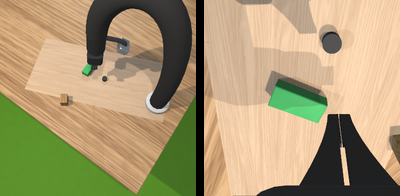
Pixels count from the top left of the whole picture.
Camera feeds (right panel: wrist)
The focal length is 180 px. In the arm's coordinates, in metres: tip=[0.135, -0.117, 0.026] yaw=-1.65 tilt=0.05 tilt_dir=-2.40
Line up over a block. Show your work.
Block: at (298, 101)
Spot straight below the gripper: (331, 74)
Error right in the picture ≈ -0.038 m
Error up in the picture ≈ -0.024 m
Picture right, in the arm's axes = (cos(yaw), sin(yaw)) = (cos(-1.65), sin(-1.65)) = (-0.079, -0.997)
Picture up, in the arm's axes = (-sin(yaw), cos(yaw)) = (0.997, -0.079)
Move = error right × picture right + error up × picture up = -0.038 × (-0.079, -0.997) + (-0.024) × (0.997, -0.079) = (-0.021, 0.040) m
Goal = tip + move = (0.135, -0.117) + (-0.021, 0.040) = (0.114, -0.077) m
Length of the move = √((-0.021)² + 0.040²) = 0.045 m
Lined up already (within 0.02 m)? 0.045 ≥ 0.02, so no
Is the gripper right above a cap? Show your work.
Cap: at (332, 42)
Spot straight below the gripper: (331, 74)
Error right in the picture ≈ 0.000 m
Error up in the picture ≈ 0.039 m
Picture right, in the arm's axes = (cos(yaw), sin(yaw)) = (cos(-1.65), sin(-1.65)) = (-0.079, -0.997)
Picture up, in the arm's axes = (-sin(yaw), cos(yaw)) = (0.997, -0.079)
Move = error right × picture right + error up × picture up = 0.000 × (-0.079, -0.997) + 0.039 × (0.997, -0.079) = (0.039, -0.003) m
Goal = tip + move = (0.135, -0.117) + (0.039, -0.003) = (0.174, -0.120) m
Length of the move = √(0.039² + (-0.003)²) = 0.039 m
Lined up (within 0.02 m)? 0.039 ≥ 0.02, so no
